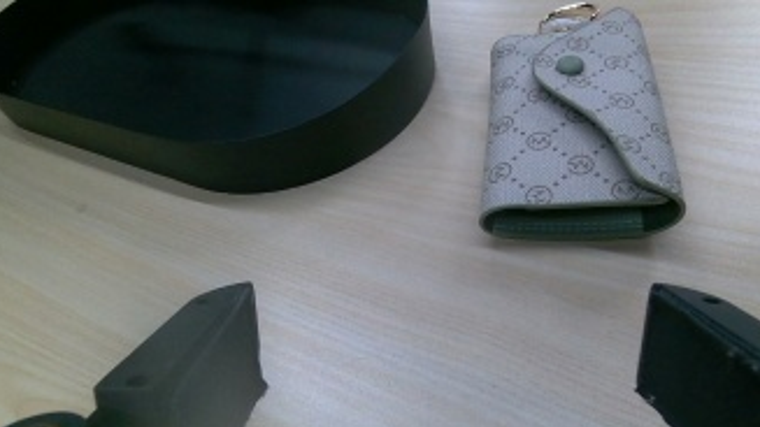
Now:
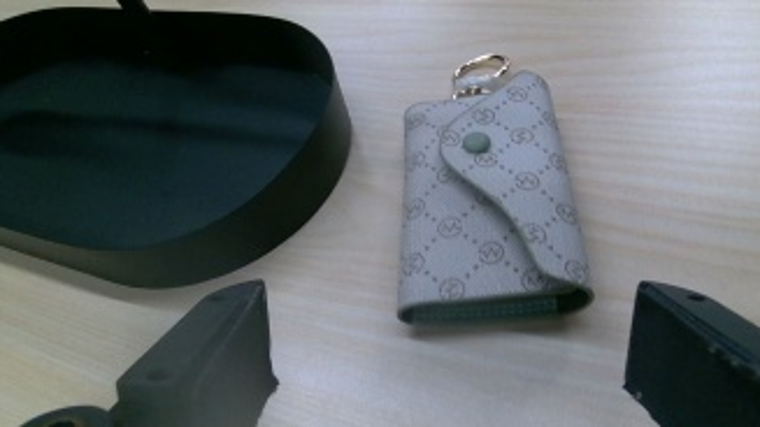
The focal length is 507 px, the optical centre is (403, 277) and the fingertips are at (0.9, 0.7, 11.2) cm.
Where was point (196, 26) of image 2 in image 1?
out of view
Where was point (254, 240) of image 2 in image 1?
[334, 153]
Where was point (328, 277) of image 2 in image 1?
[408, 191]
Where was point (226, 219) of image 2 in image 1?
[304, 127]
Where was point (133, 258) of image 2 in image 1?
[212, 163]
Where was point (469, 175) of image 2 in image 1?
[562, 92]
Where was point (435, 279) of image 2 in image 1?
[522, 186]
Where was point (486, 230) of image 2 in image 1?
[576, 145]
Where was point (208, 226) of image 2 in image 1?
[284, 131]
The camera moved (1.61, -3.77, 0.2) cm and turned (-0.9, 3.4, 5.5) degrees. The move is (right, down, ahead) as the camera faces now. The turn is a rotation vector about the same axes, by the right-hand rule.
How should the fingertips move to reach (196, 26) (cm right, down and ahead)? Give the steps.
Match in image 1: out of view, so can't triangulate
Estimated depth ≈ 28.3 cm
Right of the camera ≈ -11.7 cm
Down from the camera ≈ -14.2 cm
From the fingertips = (right, down, depth) − fingertips = (-11.7, -14.2, 28.3) − (0.9, 0.7, 11.2) = (-12.6, -14.9, 17.1) cm
Between the fingers? no
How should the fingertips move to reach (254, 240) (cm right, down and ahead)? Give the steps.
Match in image 1: (334, 153)
Lens distortion: small
With the camera's turn undone = (334, 153) rotated by (0.9, -3.4, -5.5) degrees = (291, 152)
Shift in y = 152 − 240 = -88 px
Pixels from centre = 152 − 277 = -125 px
Depth = (focal length × move down − pixels from centre × move ahead) ÷ shift = (507 × (-3.77) − (-125) × 0.2) ÷ (-88) = (-1911.39 − (-25)) ÷ (-88) = -1886.39 ÷ (-88) = 21.4 cm
Right of the camera = (x − centre x) × depth ÷ focal length = (254 − 403) × 21.4 ÷ 507 = -6.3 cm
Down from the camera = (y − centre y) × depth ÷ focal length = (240 − 277) × 21.4 ÷ 507 = -1.6 cm
From the fingertips = (right, down, depth) − fingertips = (-6.3, -1.6, 21.4) − (0.9, 0.7, 11.2) = (-7.2, -2.3, 10.2) cm
Between the fingers? no
